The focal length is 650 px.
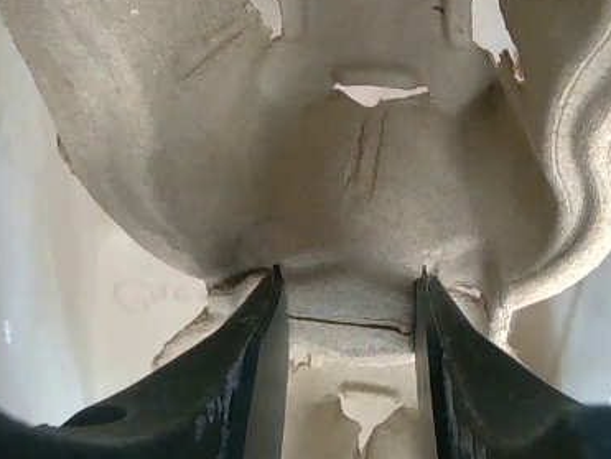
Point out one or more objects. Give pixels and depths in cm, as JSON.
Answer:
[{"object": "pulp cup carrier", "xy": [345, 51], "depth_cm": 13.7}]

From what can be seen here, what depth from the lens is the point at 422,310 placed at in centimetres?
11.7

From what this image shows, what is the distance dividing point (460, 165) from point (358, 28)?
3.6 centimetres

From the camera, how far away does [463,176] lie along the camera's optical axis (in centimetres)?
13.4

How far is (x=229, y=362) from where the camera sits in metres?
0.094

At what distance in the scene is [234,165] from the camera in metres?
0.141

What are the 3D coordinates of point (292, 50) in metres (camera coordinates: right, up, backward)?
(-0.003, 0.039, -0.139)

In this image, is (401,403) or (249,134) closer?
(249,134)

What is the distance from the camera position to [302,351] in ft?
0.531

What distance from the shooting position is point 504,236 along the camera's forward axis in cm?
12.7

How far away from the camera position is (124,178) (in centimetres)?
12.3

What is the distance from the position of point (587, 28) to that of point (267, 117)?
0.074m

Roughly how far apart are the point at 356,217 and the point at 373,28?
0.129ft

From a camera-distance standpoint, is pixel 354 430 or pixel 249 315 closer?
pixel 249 315

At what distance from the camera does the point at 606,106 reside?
3.58 inches

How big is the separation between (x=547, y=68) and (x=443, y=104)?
4.0 centimetres

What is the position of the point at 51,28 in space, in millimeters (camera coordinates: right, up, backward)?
(-38, 31, -102)

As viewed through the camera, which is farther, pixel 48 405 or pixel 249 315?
pixel 48 405
